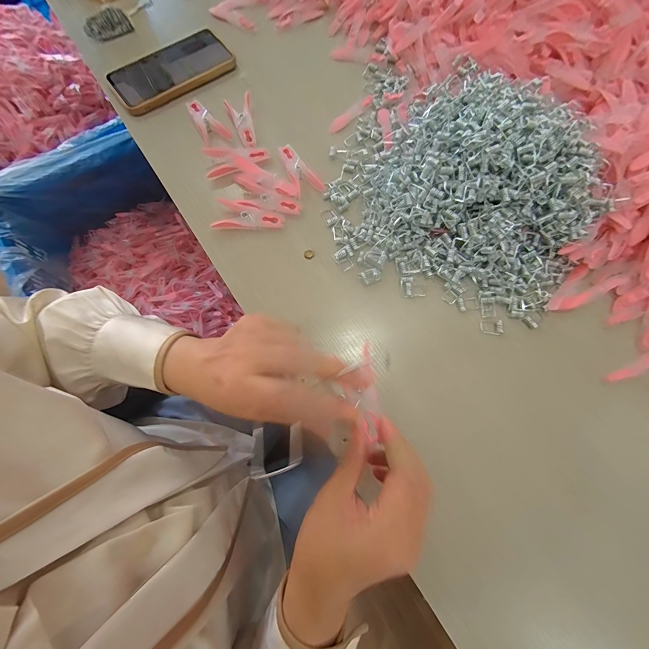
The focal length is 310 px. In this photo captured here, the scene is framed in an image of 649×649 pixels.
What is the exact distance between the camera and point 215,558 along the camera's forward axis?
233 millimetres

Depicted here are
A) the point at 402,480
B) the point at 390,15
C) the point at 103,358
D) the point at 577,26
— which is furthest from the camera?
the point at 390,15

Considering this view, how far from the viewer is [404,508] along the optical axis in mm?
190

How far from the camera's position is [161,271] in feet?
2.737

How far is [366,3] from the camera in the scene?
0.437m

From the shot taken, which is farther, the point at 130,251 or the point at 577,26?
the point at 130,251

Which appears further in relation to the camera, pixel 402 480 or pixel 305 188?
pixel 305 188

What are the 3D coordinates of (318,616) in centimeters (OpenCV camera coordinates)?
(-0.4, 19.1, 20.3)

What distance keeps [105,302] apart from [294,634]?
0.327m

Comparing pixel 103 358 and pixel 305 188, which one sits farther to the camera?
pixel 305 188

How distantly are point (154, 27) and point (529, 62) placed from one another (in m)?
0.515

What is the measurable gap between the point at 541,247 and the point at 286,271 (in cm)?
28.3

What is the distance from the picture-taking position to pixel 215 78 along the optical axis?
0.406 metres

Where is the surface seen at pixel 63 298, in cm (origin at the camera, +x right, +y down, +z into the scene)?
(-24.9, -2.5, 29.6)

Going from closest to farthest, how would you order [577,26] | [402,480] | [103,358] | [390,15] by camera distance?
1. [402,480]
2. [103,358]
3. [577,26]
4. [390,15]

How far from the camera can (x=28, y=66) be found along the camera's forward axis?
781 millimetres

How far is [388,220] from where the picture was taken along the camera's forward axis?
1.140 ft

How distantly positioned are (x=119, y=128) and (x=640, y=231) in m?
1.045

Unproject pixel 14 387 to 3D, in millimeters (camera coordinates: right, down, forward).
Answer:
(-192, 39, 191)

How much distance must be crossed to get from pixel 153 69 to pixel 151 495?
19.80 inches

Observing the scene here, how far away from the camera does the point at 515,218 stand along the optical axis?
322 mm

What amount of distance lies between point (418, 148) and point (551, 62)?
0.228 m

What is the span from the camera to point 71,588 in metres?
0.162
